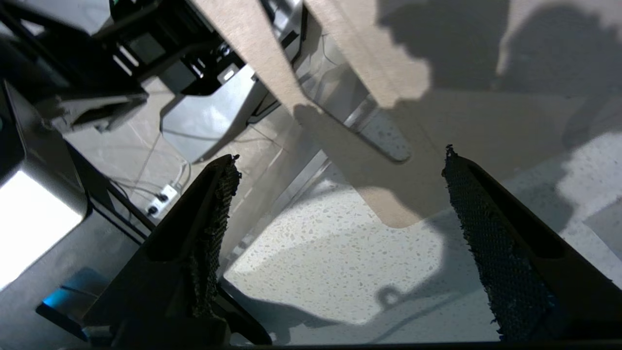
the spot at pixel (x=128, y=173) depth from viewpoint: 1125mm
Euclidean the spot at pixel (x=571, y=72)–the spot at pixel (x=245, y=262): 275mm
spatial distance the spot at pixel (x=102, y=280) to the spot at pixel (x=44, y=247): 51mm
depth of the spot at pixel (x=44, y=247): 243mm
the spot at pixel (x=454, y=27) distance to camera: 169mm
